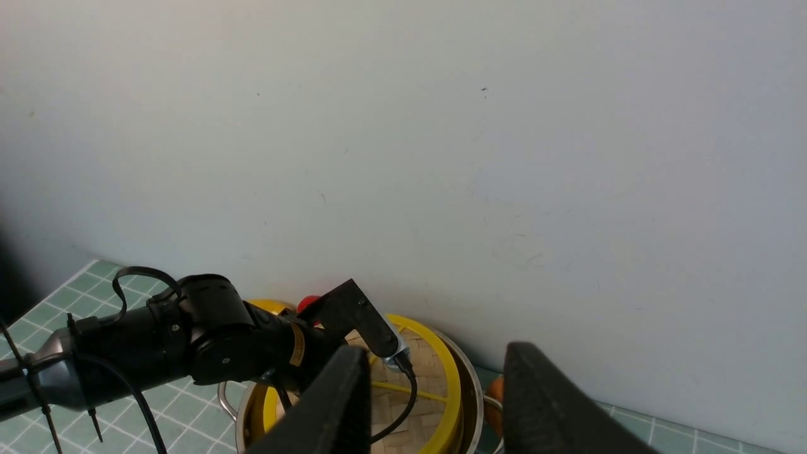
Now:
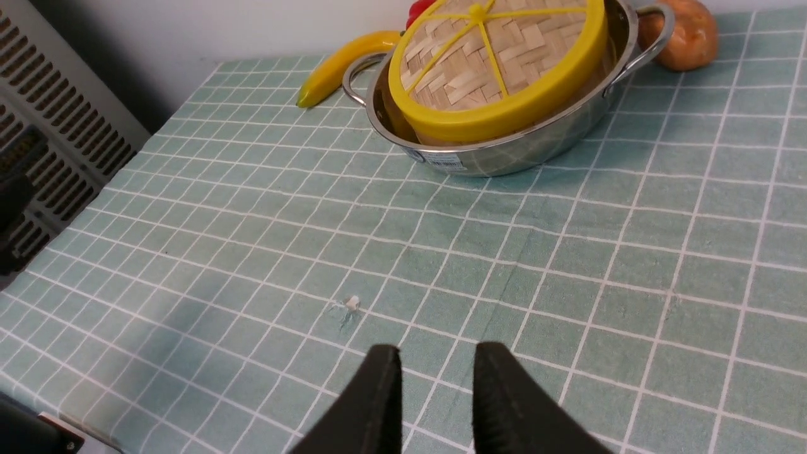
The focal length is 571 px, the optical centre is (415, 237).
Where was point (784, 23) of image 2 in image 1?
hidden
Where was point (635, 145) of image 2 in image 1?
out of view
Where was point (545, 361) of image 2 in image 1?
out of view
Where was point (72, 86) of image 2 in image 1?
out of view
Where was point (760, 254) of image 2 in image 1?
out of view
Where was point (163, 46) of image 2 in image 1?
[33, 232]
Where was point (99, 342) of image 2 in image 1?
out of view
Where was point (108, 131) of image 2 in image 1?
out of view
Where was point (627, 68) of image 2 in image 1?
out of view
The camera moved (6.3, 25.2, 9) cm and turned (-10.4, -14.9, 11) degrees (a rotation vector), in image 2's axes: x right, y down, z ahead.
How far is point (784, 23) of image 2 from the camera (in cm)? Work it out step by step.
Same point in image 1: hidden, so can't triangulate
Depth ≈ 56.0 cm
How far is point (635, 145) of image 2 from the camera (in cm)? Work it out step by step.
Same point in image 1: out of view, so can't triangulate
Depth ≈ 53.5 cm
